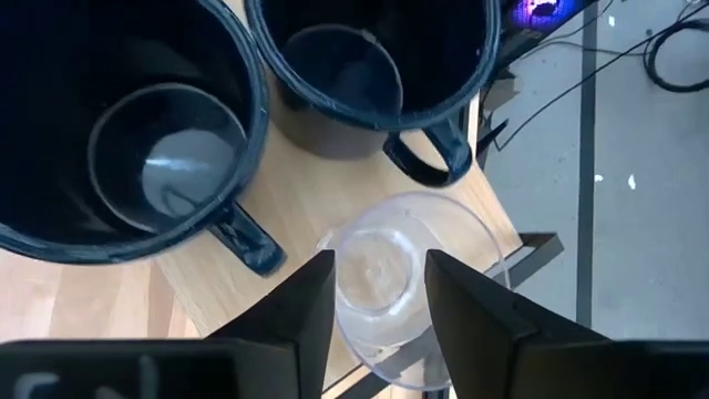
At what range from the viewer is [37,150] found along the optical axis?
0.139m

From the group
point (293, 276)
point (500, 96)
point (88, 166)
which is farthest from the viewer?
point (500, 96)

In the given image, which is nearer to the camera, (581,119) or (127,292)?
(127,292)

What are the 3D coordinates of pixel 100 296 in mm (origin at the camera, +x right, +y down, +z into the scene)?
(-219, 83, 308)

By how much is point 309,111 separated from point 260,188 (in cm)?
8.9

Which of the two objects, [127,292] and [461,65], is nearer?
[461,65]

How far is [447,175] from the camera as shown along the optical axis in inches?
7.27

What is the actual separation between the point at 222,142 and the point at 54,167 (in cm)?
7.7

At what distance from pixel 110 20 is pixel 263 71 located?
0.074 meters

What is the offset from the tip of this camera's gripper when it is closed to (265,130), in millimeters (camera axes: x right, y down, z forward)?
(-41, -43, 14)

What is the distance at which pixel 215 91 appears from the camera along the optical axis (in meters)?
0.197

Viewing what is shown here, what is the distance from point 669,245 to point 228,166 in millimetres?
1826

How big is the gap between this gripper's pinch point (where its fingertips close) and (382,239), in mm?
112

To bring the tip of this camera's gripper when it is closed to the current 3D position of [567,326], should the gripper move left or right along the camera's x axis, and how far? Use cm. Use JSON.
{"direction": "right", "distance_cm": 2.8}

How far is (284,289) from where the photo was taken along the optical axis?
77 mm

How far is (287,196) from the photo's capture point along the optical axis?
0.211 metres

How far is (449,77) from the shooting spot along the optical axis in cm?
16.5

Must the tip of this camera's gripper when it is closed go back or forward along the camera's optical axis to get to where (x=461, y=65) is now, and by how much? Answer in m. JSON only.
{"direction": "forward", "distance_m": 0.049}

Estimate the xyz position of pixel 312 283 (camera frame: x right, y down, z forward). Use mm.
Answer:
(-9, 18, 81)

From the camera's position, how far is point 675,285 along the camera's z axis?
141.1cm

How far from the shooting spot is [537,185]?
1318mm

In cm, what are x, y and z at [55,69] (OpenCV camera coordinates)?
(-11.9, -5.3, 14.3)

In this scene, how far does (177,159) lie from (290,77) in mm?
108

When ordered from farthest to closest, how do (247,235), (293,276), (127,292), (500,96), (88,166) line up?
(500,96) → (127,292) → (88,166) → (247,235) → (293,276)

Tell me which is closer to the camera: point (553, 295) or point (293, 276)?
point (293, 276)

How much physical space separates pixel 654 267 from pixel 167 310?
173.6cm

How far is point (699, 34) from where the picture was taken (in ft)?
5.057
